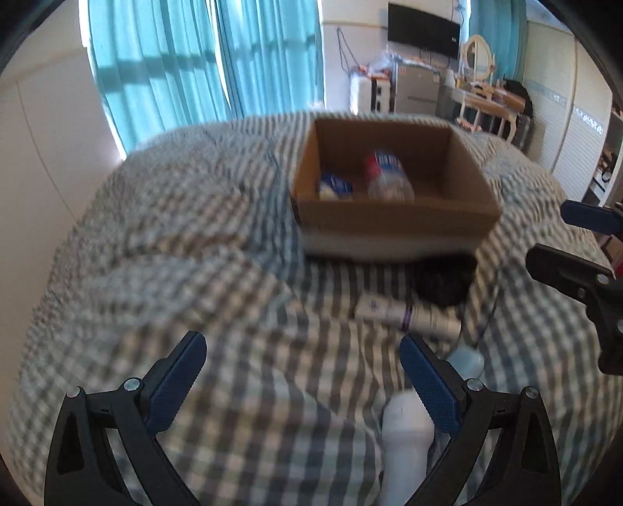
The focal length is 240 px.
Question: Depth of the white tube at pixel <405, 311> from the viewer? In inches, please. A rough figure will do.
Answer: 9 in

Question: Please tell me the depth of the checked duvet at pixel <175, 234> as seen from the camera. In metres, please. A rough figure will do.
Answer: 0.23 m

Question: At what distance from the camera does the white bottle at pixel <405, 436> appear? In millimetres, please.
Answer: 130 mm

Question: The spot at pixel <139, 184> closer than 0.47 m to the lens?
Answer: yes

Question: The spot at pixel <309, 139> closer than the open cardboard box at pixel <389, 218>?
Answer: no

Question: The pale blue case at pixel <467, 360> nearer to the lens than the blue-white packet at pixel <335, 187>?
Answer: yes

